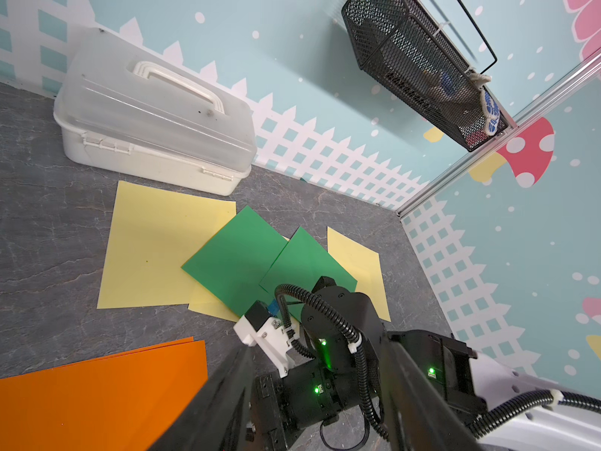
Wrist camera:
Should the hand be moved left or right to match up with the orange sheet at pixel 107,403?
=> Left
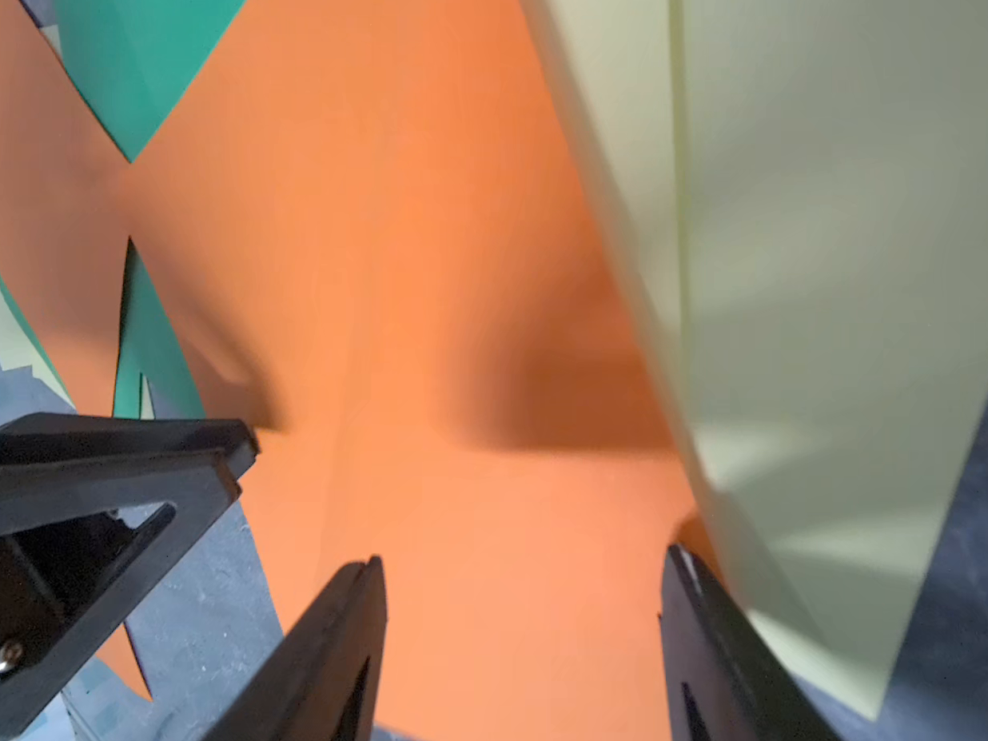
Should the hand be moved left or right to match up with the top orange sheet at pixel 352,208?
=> Left
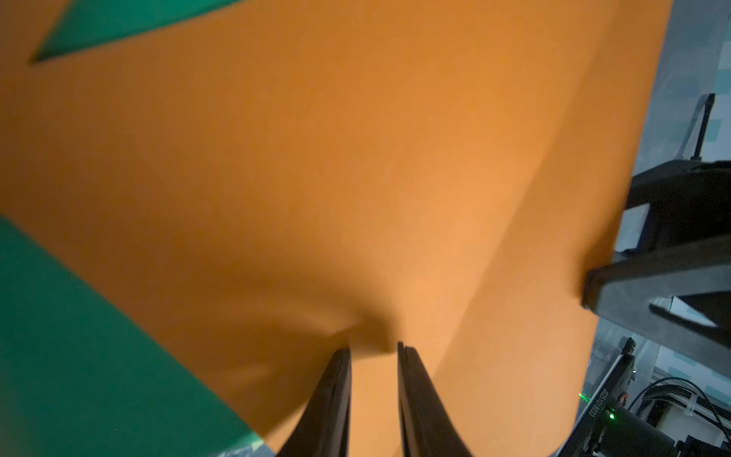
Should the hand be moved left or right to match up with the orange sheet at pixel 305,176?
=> Left
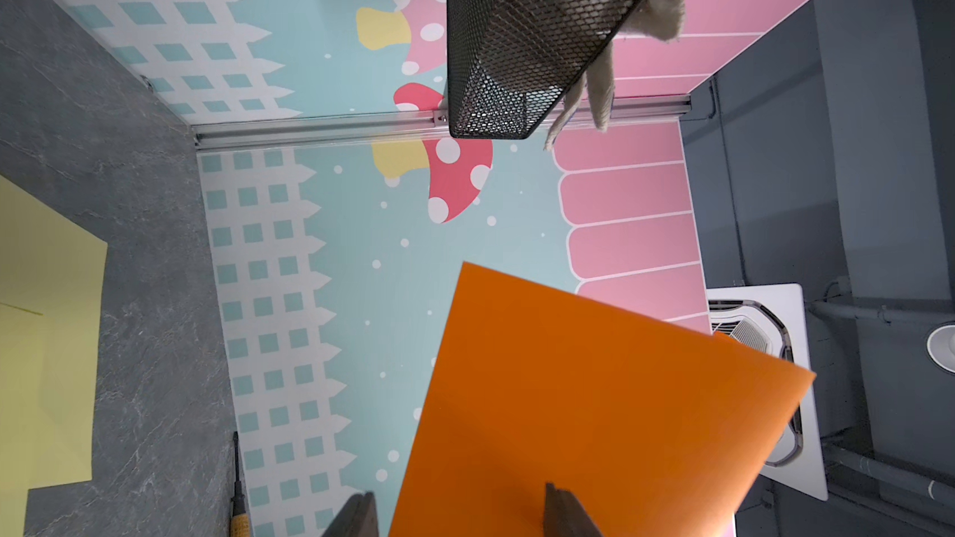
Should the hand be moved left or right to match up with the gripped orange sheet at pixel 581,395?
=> Right
